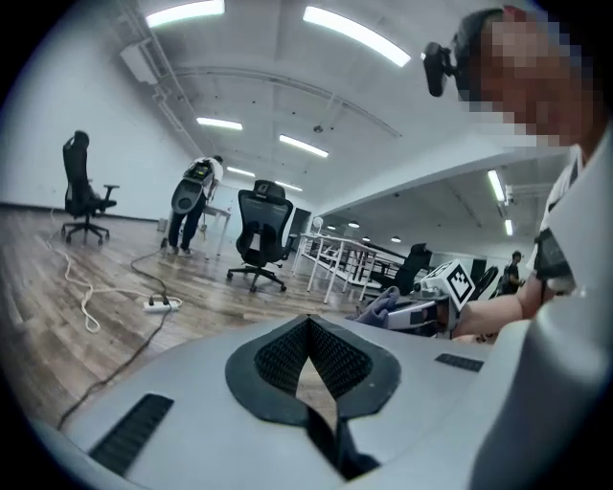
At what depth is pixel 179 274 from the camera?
109.9cm

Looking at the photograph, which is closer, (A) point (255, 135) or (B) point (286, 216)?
(B) point (286, 216)

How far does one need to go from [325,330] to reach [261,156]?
6356 mm

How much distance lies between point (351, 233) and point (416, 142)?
3.86 meters

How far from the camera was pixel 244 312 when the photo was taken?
3.132 feet

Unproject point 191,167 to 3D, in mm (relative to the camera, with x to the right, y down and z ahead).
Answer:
(-1498, -999, 1424)

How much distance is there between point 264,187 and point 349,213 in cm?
444.9

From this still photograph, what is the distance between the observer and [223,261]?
205.3 centimetres

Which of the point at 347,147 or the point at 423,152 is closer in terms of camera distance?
the point at 423,152

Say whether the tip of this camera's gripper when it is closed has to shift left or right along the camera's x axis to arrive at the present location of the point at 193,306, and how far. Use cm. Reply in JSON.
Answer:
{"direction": "left", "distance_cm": 76.1}

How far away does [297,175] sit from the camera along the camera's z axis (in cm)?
562.5

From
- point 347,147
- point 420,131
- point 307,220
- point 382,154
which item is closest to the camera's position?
point 420,131

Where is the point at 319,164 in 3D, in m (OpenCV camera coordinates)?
(0.396, -2.772, 4.582)

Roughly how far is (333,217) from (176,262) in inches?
194.92

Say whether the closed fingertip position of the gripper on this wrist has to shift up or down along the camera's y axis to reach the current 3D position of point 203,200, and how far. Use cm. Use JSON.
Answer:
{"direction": "up", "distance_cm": 63.0}

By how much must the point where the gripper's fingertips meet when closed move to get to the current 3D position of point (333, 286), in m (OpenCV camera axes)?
(0.450, 0.694, 2.370)

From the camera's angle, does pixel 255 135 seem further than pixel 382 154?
Yes

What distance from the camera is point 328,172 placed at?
4802mm

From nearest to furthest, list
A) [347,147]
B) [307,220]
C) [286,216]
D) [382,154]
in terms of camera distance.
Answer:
[286,216] → [382,154] → [347,147] → [307,220]

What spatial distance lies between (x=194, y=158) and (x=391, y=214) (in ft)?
23.04

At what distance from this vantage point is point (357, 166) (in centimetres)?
375.9

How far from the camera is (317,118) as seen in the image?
2833mm

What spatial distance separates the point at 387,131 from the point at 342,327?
3.81 metres

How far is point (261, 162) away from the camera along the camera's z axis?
5.42 m

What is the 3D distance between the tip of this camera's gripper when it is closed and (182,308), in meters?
1.04

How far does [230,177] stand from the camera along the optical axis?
5.38 m

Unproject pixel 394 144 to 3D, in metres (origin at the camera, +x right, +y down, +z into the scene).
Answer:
(1.881, -2.181, 2.511)
